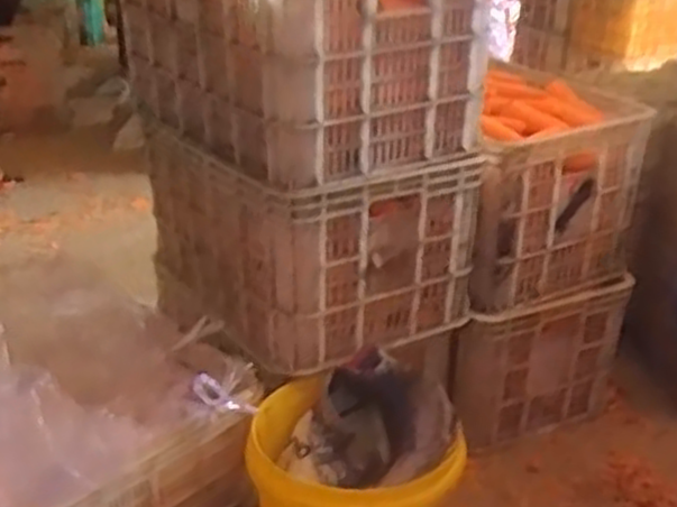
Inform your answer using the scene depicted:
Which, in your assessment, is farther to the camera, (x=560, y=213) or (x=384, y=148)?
(x=560, y=213)

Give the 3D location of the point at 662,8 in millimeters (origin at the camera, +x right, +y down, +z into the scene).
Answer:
(1000, -748, 2706)

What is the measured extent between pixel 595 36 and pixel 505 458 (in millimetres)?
1728

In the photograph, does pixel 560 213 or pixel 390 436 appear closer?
pixel 390 436

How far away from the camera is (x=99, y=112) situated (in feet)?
9.140

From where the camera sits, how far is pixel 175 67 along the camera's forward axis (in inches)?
46.90

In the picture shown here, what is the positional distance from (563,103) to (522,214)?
23.7cm

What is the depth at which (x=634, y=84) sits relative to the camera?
1621 millimetres

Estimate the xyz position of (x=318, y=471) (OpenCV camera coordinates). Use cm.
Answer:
(-2.6, 28.2, 109.0)

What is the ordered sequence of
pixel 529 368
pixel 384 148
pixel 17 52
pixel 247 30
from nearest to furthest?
1. pixel 247 30
2. pixel 384 148
3. pixel 529 368
4. pixel 17 52

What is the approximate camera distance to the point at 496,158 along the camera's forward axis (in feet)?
3.881

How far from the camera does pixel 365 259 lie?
1.129 meters

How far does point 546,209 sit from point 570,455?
42.5cm

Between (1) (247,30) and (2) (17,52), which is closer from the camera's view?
(1) (247,30)

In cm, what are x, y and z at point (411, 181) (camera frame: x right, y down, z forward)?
(9.4, -9.1, 111.6)

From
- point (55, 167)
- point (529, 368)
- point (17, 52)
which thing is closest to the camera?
point (529, 368)

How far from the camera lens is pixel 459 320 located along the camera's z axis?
1281mm

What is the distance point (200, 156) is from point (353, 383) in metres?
0.372

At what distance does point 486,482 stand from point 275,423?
413 mm

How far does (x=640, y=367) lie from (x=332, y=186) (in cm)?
82.3

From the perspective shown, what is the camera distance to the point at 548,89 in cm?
138.8

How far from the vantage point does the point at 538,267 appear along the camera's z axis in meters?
1.291

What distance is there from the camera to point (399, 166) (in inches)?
43.15
